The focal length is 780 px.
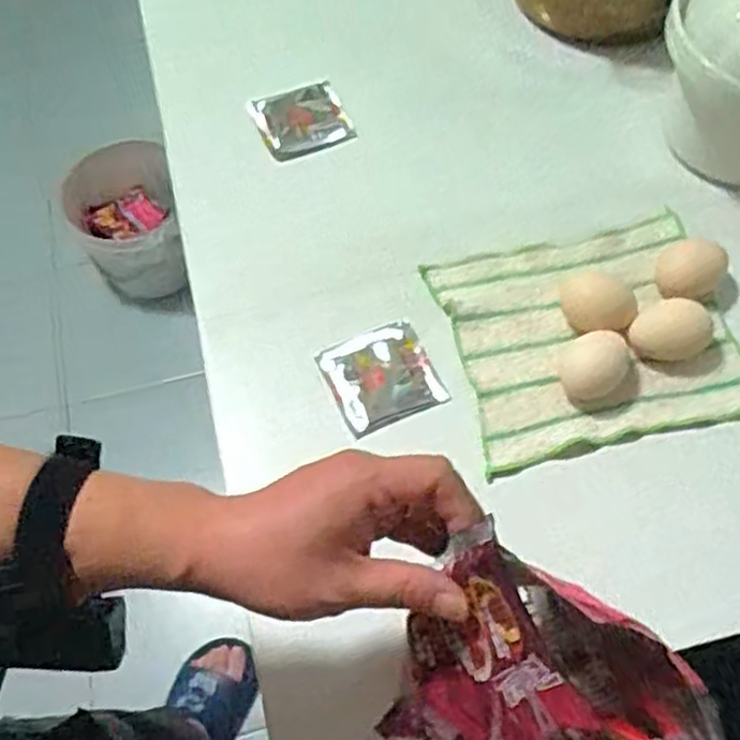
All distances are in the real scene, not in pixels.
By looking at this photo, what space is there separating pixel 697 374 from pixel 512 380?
0.440ft

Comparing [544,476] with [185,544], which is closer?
[185,544]

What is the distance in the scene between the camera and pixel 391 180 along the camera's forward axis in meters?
0.65

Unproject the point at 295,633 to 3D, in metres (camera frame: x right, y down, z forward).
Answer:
(-0.047, 0.166, 0.494)

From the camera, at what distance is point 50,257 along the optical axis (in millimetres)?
1437

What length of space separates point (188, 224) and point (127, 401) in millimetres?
966

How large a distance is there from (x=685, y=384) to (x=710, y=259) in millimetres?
98

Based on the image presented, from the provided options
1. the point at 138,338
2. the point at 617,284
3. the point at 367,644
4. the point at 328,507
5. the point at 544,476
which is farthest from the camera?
the point at 138,338

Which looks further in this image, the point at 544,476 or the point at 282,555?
the point at 544,476

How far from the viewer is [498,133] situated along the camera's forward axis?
0.68 metres

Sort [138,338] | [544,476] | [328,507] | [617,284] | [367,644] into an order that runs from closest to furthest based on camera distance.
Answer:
1. [328,507]
2. [367,644]
3. [544,476]
4. [617,284]
5. [138,338]

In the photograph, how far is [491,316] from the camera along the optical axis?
0.61 m

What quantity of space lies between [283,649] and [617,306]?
347 mm

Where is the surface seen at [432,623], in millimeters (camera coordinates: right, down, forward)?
(32, 129, 399)

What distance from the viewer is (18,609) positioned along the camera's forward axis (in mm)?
354

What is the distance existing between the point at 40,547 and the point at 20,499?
0.077 ft

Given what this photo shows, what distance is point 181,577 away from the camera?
0.36 meters

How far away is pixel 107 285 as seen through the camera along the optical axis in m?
1.49

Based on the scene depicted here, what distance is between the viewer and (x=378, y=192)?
25.79 inches

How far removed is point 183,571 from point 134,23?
21.47 inches

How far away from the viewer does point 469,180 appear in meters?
0.65

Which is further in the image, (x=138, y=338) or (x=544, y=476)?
(x=138, y=338)

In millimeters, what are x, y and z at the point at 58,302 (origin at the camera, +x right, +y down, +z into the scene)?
(-614, -132, 1518)
